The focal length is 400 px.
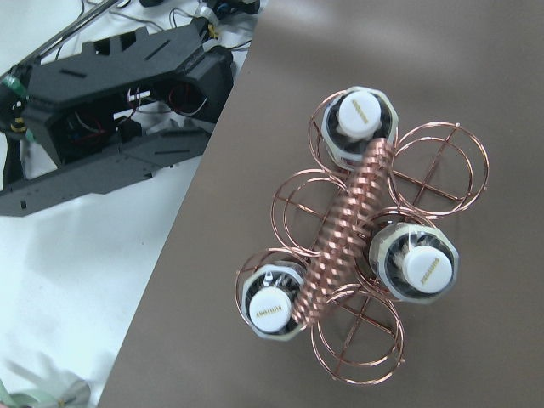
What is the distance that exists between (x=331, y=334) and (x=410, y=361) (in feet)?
0.313

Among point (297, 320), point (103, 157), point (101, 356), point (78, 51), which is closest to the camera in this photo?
point (297, 320)

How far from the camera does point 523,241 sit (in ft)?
1.460

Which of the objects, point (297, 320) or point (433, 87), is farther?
point (433, 87)

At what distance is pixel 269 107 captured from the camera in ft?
1.742

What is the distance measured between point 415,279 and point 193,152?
0.424m

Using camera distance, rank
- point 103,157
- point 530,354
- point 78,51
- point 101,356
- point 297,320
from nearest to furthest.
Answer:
point 297,320 → point 530,354 → point 103,157 → point 101,356 → point 78,51

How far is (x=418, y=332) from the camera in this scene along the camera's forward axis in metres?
0.464

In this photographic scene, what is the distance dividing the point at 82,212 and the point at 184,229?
0.909ft

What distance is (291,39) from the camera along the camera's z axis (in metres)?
0.531

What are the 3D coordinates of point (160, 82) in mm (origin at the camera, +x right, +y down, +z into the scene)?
(-158, -174, 556)

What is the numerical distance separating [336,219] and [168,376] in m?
0.386

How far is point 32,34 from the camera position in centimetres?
77.2

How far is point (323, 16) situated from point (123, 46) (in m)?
0.298

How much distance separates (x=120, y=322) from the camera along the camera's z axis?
67.2 cm

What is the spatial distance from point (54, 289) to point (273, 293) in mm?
575

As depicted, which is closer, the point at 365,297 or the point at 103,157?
the point at 365,297

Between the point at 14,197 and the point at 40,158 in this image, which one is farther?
the point at 40,158

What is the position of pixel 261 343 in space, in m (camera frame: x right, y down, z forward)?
(-0.014, 0.177, 0.508)

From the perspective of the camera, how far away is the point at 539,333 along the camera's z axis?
0.433 metres

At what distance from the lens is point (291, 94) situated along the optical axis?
52.5cm

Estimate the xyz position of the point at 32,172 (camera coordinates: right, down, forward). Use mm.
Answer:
(-453, -65, 745)

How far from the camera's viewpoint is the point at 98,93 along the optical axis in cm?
51.4
